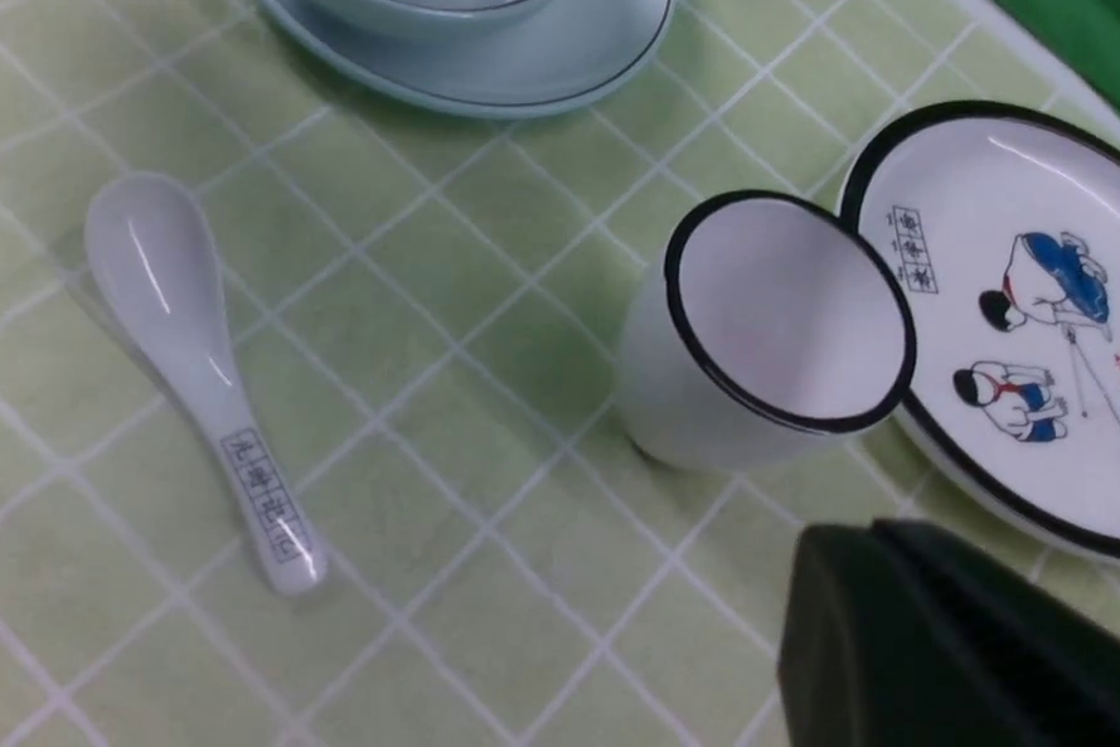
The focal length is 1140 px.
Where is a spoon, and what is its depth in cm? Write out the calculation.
Pixel: (148, 238)
Endpoints: (124, 178), (271, 583)
Span in the image = √((271 - 124)² + (583 - 178)²) = 431 px
True span ≈ 13.2 cm
Distance = focal length × true span / span in the image = 1140 × 13.2 / 431 = 34.9 cm
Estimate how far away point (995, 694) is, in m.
0.09
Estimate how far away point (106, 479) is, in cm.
34.0
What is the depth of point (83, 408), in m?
0.35
